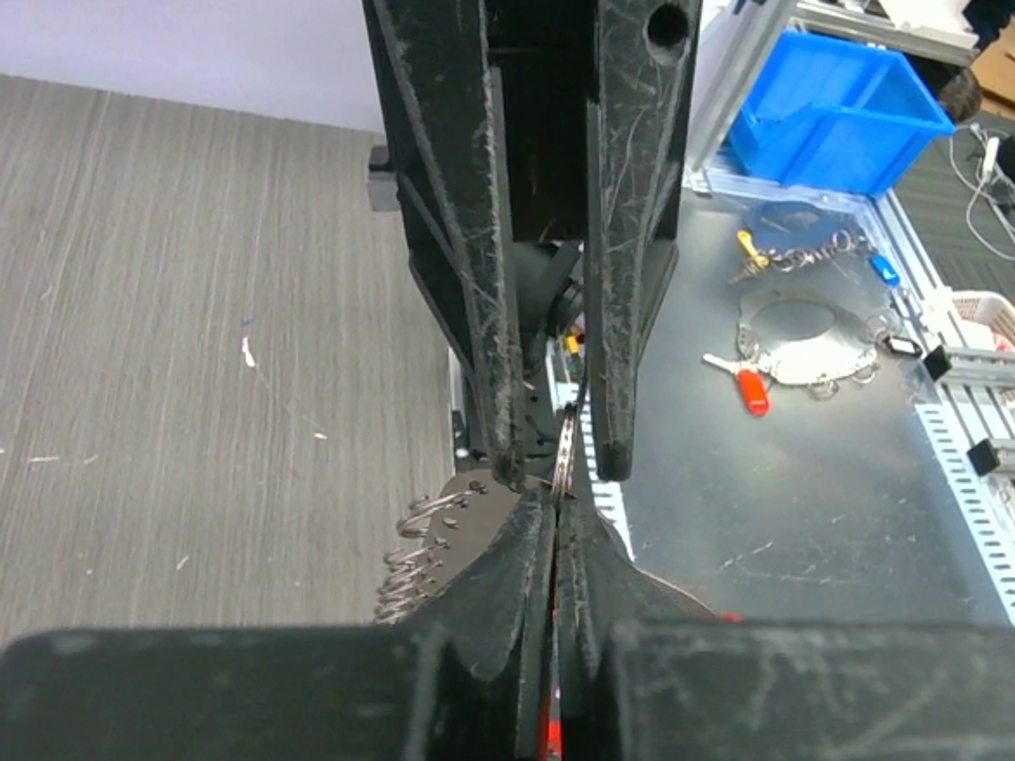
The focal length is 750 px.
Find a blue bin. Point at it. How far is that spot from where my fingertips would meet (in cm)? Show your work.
Where the fingertips would meet: at (551, 503), depth ~ 14.9 cm
Blue bin: at (842, 118), depth ~ 82.1 cm
Ahead = object depth - fingertip depth = 82.1 - 14.9 = 67.2 cm
Right of the fingertips ~ 31.0 cm
Down from the fingertips ~ -34.3 cm
Distance = sqrt(ahead**2 + right**2 + down**2) = sqrt(67.2**2 + 31.0**2 + (-34.3)**2) = 81.6 cm
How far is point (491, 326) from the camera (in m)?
0.14
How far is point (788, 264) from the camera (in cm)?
80.5
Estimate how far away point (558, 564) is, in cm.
10.6
